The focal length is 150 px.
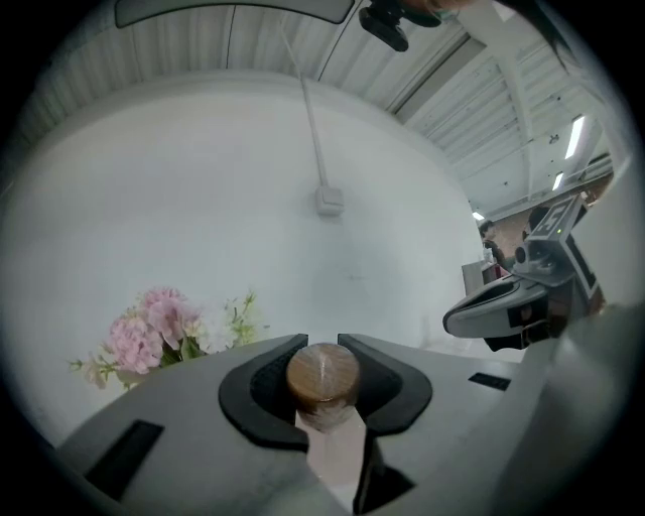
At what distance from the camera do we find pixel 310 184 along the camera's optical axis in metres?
0.518

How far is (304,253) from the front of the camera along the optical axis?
1.481 ft

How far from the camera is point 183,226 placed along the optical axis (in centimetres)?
33.1

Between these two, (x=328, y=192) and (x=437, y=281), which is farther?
(x=437, y=281)

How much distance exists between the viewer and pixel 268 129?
1.669 feet

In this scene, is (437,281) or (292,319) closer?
(292,319)

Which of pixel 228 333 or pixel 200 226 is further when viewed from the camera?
pixel 200 226

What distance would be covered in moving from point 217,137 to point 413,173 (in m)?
1.128

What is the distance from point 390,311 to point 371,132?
1071mm

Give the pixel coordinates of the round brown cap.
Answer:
(323, 369)

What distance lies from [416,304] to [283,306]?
559 millimetres

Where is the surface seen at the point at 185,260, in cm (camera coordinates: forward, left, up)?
(31.9, 35.8, -0.7)

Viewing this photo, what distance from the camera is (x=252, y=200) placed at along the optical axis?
0.424 metres

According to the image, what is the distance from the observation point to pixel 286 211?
459 mm

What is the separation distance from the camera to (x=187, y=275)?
314 millimetres

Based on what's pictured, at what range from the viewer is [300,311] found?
1.336ft

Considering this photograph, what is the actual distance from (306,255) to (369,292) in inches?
9.89

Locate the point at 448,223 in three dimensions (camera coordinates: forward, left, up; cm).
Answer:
(93.6, -94.5, 26.1)
